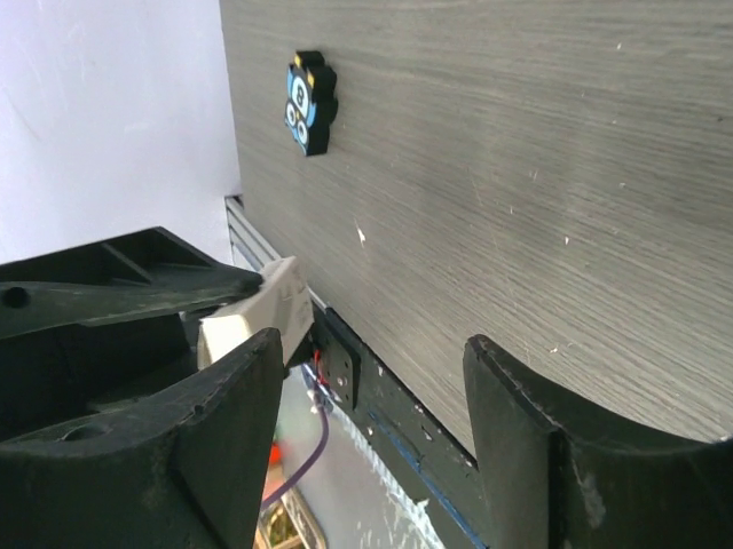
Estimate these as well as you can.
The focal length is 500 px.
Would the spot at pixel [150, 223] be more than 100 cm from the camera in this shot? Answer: nope
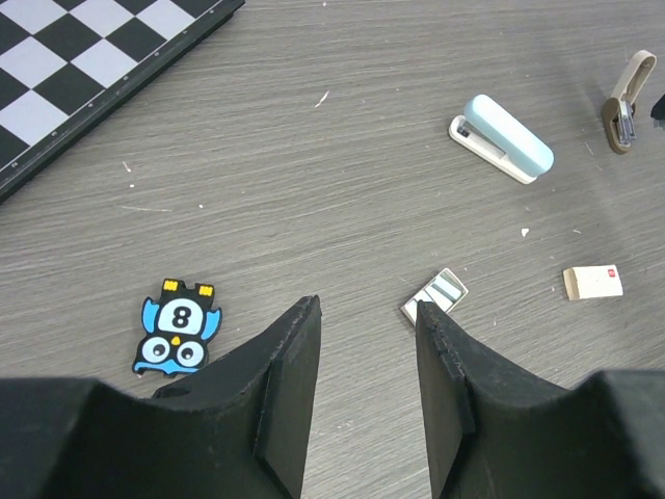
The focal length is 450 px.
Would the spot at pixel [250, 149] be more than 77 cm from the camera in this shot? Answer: nope
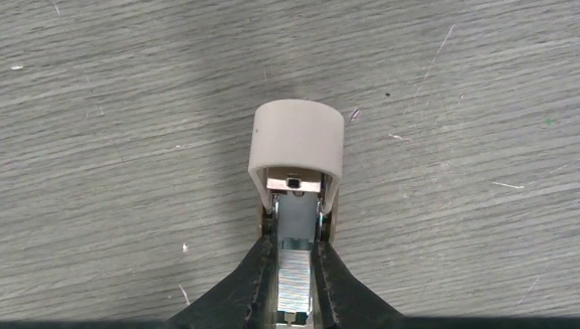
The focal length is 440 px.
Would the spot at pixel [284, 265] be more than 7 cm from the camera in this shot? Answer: yep
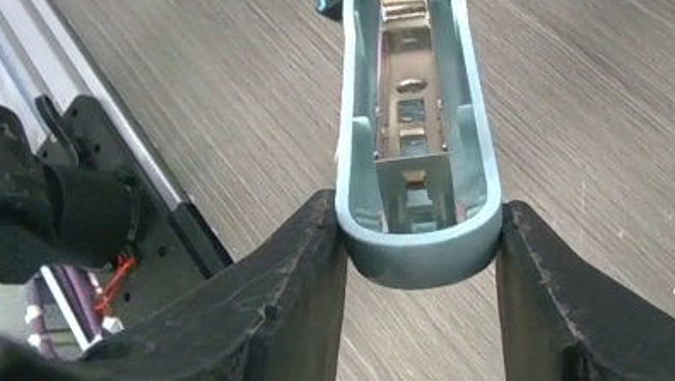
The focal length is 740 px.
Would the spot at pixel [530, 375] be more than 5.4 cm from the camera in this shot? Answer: yep
